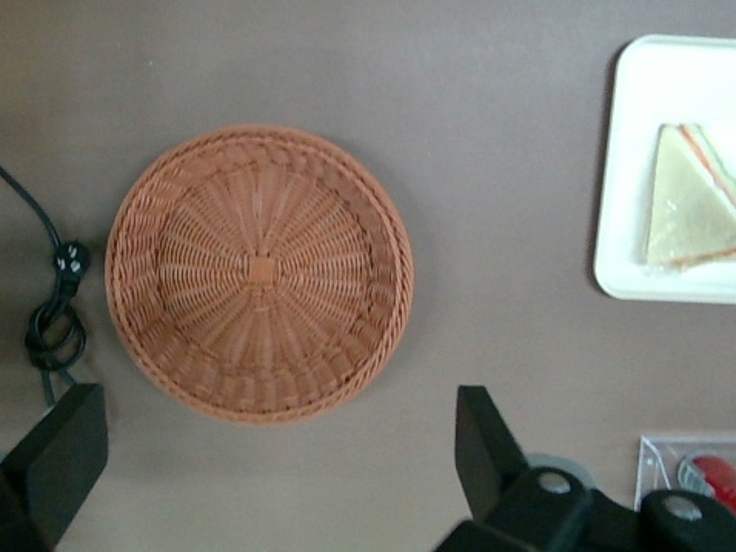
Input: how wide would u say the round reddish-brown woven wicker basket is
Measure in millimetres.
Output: 288 mm.
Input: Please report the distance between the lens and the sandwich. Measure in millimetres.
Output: 610 mm.
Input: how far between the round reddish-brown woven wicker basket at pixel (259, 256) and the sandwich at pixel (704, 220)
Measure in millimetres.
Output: 457 mm.
